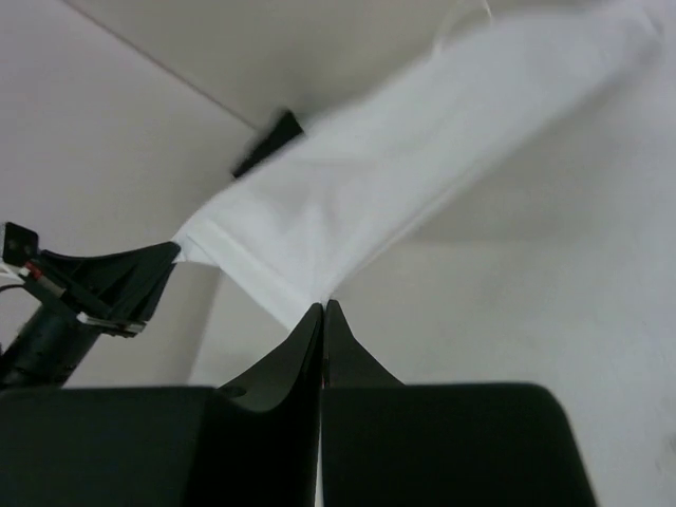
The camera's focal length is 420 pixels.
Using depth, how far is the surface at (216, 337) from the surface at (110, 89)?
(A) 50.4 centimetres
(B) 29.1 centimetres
A
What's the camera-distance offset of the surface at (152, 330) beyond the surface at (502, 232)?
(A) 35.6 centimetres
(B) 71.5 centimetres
A
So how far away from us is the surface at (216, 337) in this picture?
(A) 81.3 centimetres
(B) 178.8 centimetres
A
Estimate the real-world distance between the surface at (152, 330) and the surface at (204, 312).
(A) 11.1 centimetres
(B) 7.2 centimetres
A
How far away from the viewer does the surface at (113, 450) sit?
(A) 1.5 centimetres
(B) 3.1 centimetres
B
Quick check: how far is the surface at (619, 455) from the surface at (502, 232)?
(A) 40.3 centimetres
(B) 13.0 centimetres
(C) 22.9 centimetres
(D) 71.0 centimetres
C
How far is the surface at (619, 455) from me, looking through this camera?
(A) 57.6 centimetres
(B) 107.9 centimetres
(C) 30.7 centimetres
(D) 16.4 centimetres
C
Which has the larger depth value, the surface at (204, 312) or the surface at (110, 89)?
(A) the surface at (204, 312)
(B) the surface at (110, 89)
A
